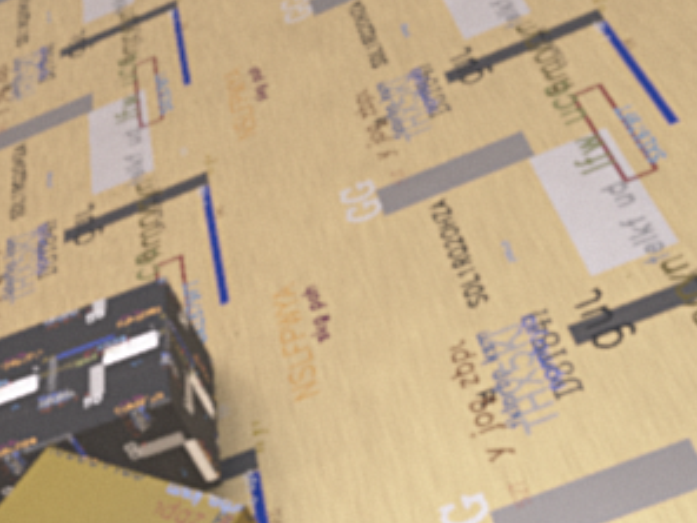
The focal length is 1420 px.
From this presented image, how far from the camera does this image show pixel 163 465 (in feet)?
2.330

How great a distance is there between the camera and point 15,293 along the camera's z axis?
3.060 ft

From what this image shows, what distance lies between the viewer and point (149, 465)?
709 millimetres

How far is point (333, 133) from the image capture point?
37.20 inches
